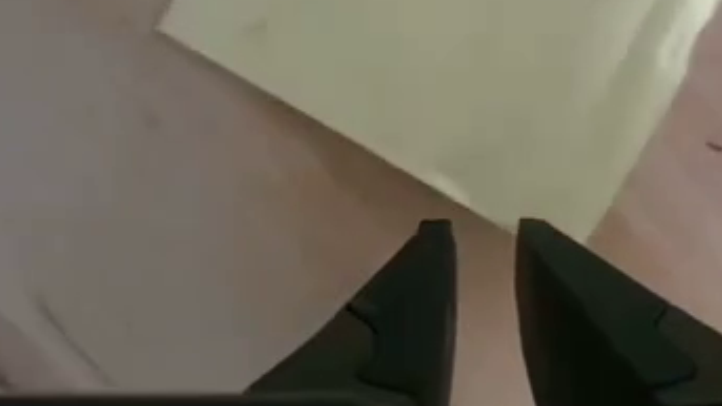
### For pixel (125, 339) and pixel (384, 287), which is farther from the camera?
pixel (125, 339)

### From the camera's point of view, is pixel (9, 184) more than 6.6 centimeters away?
yes

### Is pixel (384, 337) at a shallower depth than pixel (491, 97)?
yes

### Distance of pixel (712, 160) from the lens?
11.8 centimeters

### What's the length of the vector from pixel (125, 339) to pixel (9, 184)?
3.2 centimeters

